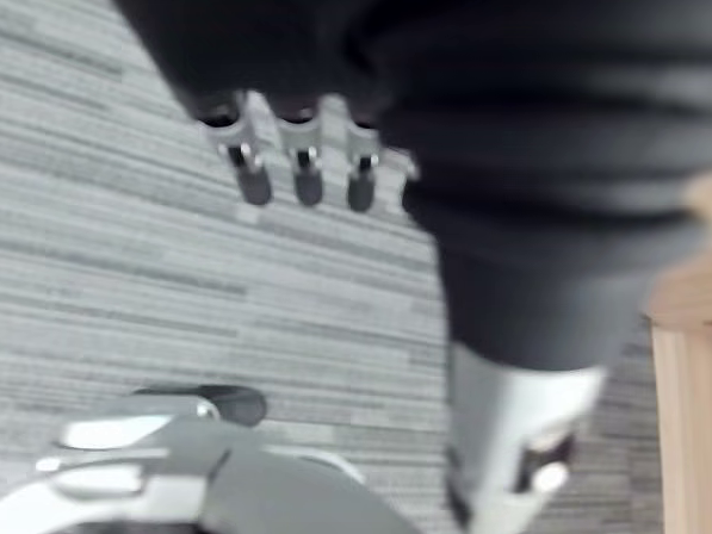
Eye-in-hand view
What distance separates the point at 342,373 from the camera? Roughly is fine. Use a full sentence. The camera is separated from the point at 342,373 by 0.63 m.
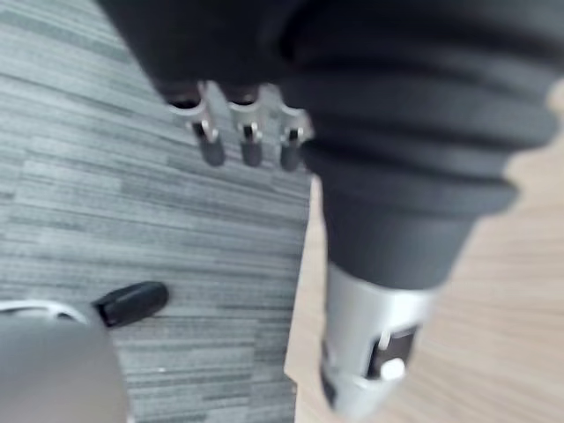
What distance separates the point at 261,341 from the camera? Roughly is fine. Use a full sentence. The camera is separated from the point at 261,341 by 0.60 m.
